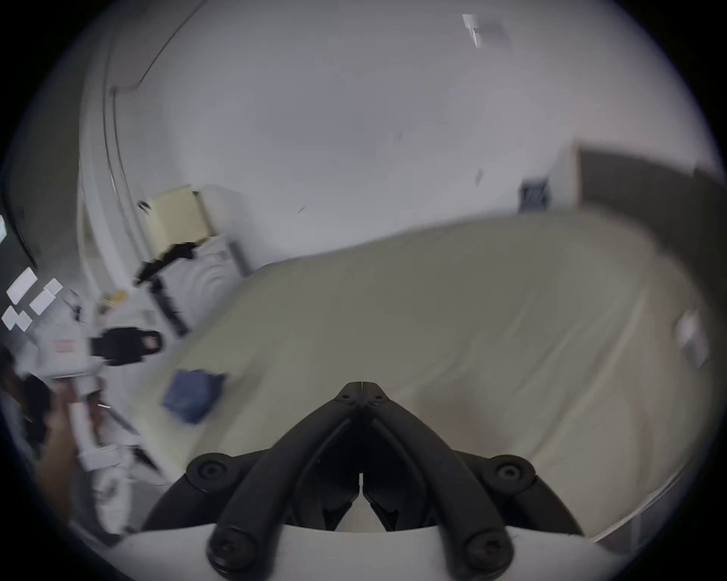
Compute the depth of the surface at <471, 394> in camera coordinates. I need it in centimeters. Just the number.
28.1
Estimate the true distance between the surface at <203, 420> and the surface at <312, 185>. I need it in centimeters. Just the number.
115.9
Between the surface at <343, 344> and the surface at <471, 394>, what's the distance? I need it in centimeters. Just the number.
28.6
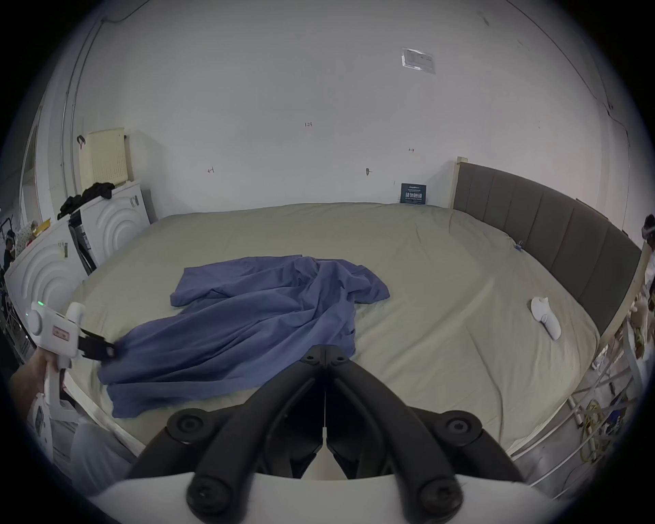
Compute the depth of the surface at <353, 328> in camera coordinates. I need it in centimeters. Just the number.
32.0
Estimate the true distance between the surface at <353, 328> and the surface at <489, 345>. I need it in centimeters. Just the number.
27.4
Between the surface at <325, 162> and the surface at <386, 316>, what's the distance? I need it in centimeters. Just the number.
95.9
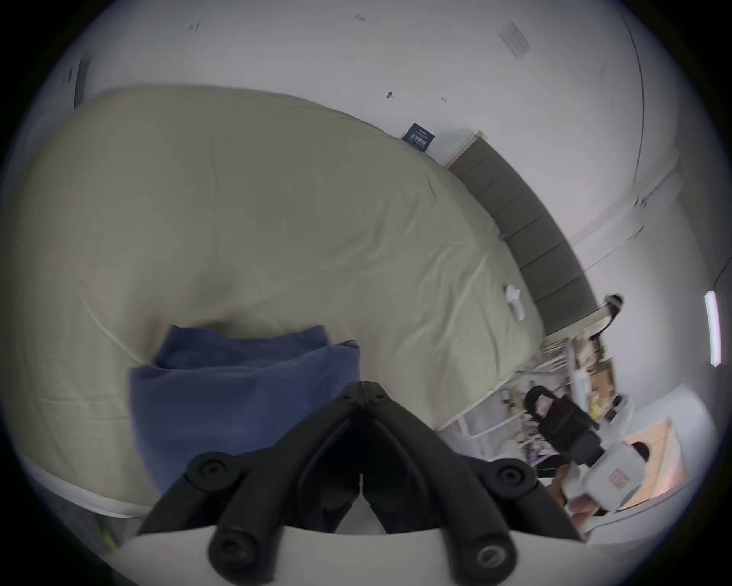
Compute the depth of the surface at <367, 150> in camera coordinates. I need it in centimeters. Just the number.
57.7
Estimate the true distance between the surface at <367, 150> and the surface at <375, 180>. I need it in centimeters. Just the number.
18.1
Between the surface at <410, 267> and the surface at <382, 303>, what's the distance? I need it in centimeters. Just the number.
11.7
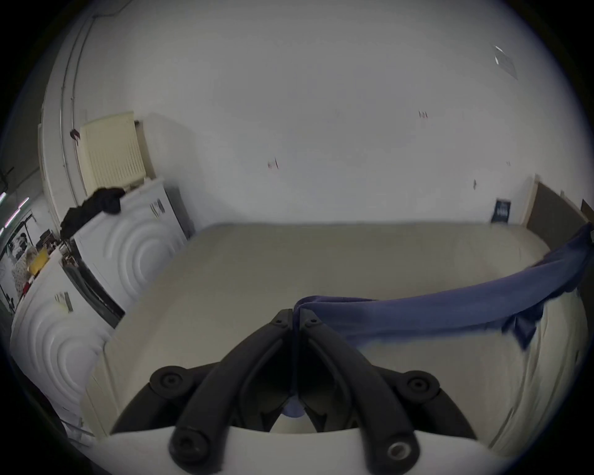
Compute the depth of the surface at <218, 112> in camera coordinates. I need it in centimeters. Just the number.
60.4
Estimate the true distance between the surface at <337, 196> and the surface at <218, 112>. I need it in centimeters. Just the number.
66.8
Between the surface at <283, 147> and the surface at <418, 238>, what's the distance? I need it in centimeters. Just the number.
63.7
